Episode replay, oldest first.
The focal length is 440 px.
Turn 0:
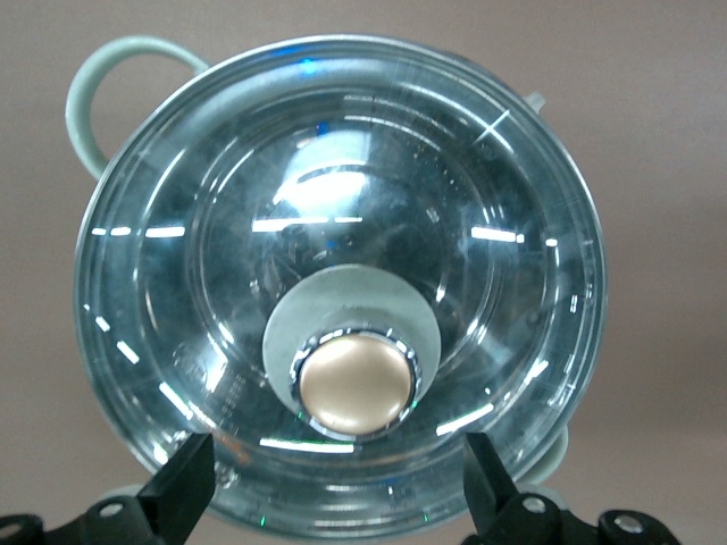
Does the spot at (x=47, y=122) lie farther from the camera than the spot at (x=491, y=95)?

yes

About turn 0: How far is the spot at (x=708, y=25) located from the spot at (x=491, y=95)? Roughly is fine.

24 centimetres

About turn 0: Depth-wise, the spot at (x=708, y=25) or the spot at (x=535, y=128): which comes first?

the spot at (x=535, y=128)

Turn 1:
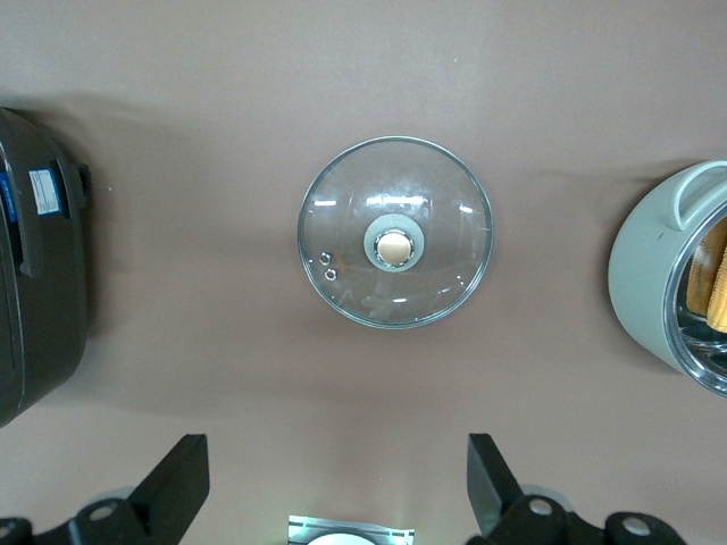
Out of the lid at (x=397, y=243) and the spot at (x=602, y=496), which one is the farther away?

the spot at (x=602, y=496)

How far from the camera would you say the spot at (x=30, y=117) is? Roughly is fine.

52 centimetres

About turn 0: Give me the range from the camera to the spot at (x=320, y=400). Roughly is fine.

15 centimetres

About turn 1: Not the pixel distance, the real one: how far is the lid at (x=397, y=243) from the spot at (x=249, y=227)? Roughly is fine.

19 centimetres

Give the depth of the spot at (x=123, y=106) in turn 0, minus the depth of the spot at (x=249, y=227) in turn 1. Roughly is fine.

-25 centimetres

